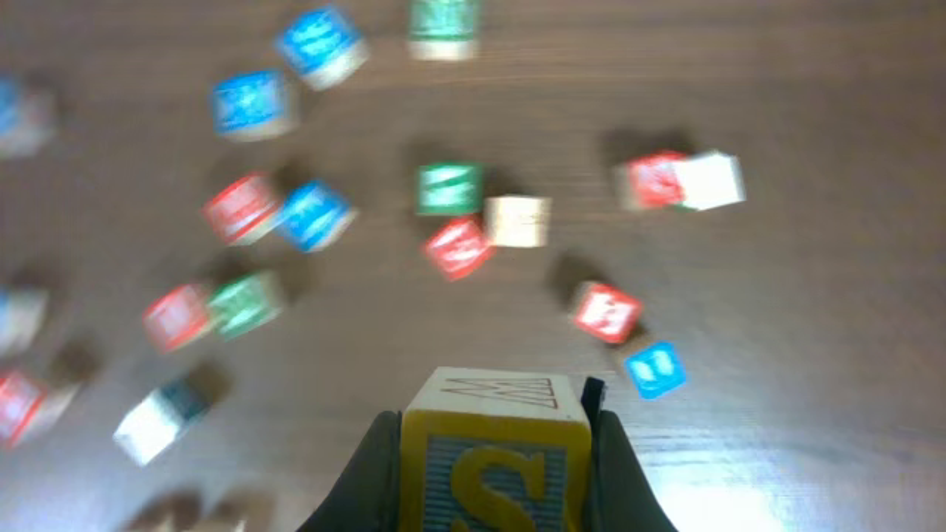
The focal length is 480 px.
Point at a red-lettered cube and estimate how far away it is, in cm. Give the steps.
Position in the image: (609, 311)
Endpoints: (593, 334), (616, 289)
Size in the image = √((616 − 593)² + (334 − 289)²) = 51 px
Real size ≈ 3.2 cm
Depth = focal length × real size ÷ size in the image = 480 × 3.2 ÷ 51 = 30.1 cm
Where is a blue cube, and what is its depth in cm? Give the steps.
Position in the image: (655, 368)
Endpoints: (634, 382), (678, 360)
Size in the image = √((678 − 634)² + (382 − 360)²) = 49 px
Real size ≈ 3.2 cm
Depth = focal length × real size ÷ size in the image = 480 × 3.2 ÷ 49 = 31.3 cm
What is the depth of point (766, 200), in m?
0.335
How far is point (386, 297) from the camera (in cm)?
33.8
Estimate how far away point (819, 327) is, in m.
0.338
